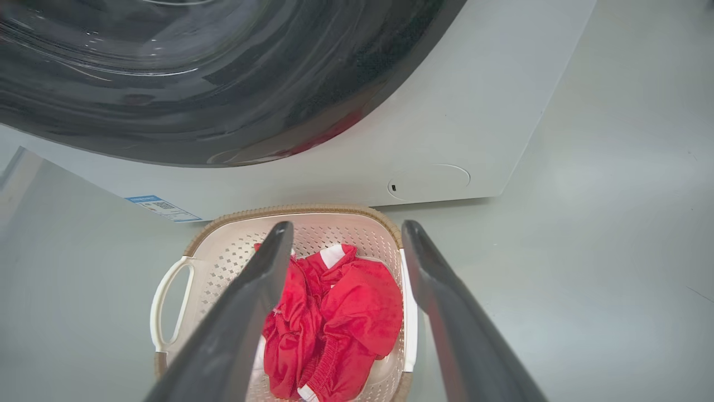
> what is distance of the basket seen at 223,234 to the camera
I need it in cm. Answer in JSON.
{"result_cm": 38.3}
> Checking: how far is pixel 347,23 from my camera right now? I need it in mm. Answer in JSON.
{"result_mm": 186}
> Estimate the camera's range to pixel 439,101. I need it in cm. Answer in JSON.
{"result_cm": 26.2}
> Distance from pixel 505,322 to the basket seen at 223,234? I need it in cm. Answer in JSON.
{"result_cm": 40.6}
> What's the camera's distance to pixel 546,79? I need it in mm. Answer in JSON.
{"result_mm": 239}
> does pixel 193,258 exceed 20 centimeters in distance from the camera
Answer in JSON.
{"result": true}
